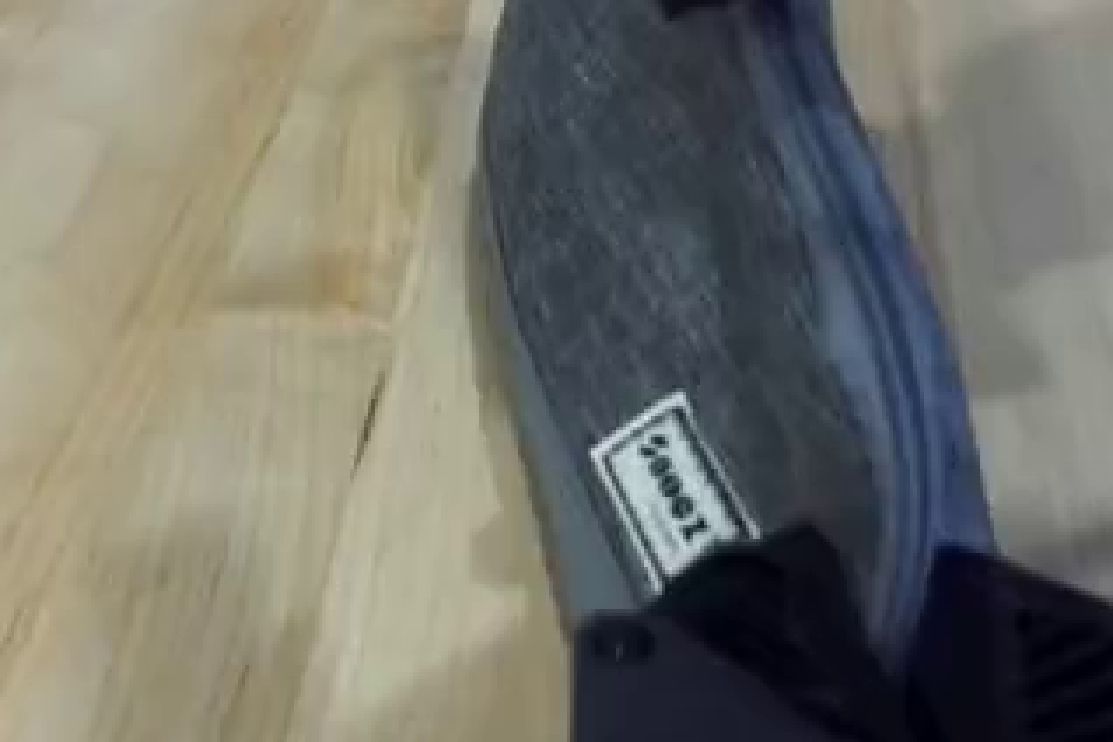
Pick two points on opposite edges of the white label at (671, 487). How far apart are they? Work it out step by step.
Real size ≈ 2.1 cm
Edges: (613, 518), (716, 465)
Size in the image = √((716 − 613)² + (518 − 465)²) = 116 px
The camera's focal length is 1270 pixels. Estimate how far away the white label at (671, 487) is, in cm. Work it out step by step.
Distance from the camera = focal length × real size ÷ size in the image = 1270 × 2.1 ÷ 116 = 23.0 cm
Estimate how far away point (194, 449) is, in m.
0.284
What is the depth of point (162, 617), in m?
0.255
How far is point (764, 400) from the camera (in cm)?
21.5
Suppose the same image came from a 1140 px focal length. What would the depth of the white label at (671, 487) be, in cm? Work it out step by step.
Distance from the camera = focal length × real size ÷ size in the image = 1140 × 2.1 ÷ 116 = 20.6 cm
